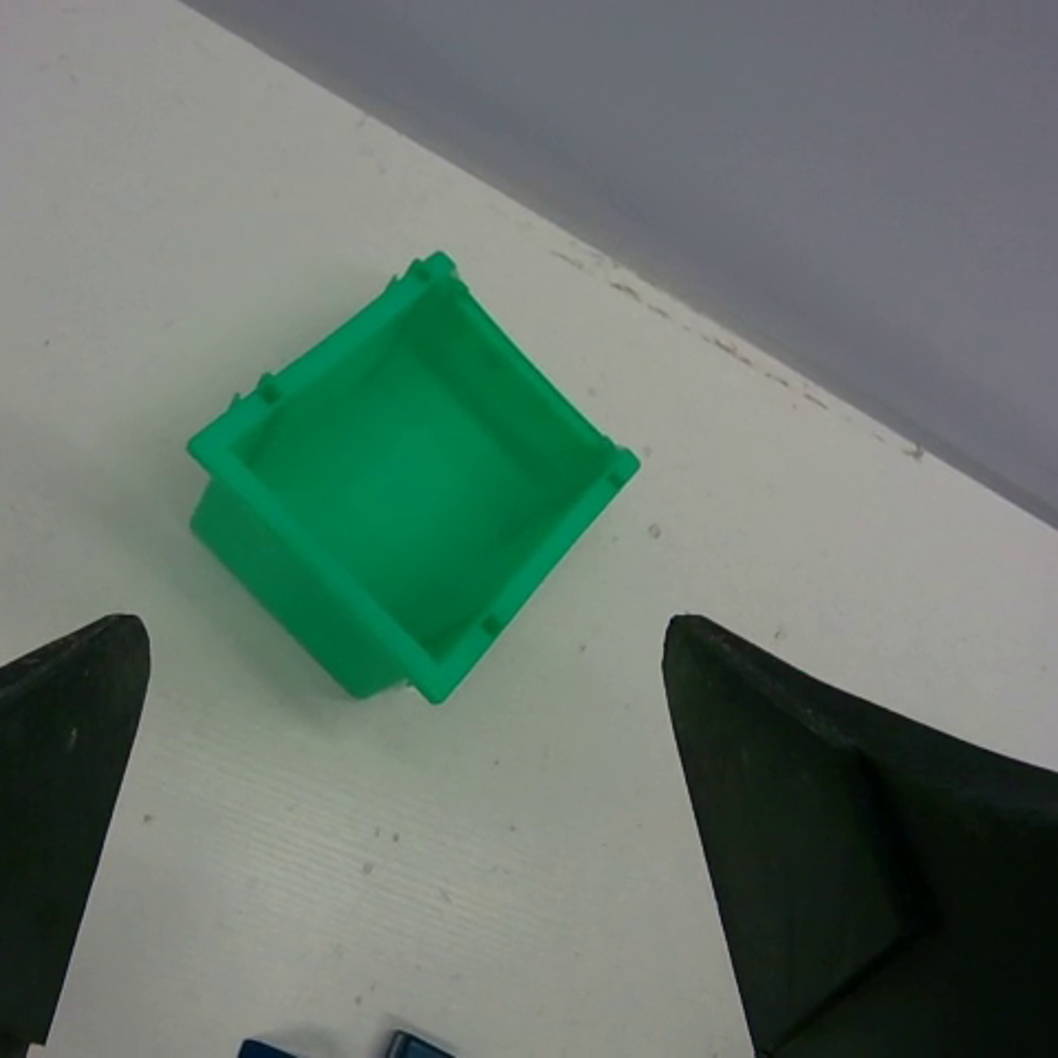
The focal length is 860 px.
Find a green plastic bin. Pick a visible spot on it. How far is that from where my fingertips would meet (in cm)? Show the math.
Where the fingertips would meet: at (396, 678), depth ≈ 14.8 cm
Green plastic bin: at (402, 479), depth ≈ 40.2 cm
Forward = object depth − fingertip depth = 40.2 − 14.8 = 25.4 cm
Right of the fingertips ≈ -1.1 cm
Down from the fingertips ≈ -5.1 cm
Straight-line distance = √(forward² + right² + down²) = √(25.4² + (-1.1)² + (-5.1)²) = 25.9 cm
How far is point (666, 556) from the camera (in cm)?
45.4
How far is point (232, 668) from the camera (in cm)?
34.0
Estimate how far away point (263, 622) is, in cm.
35.2
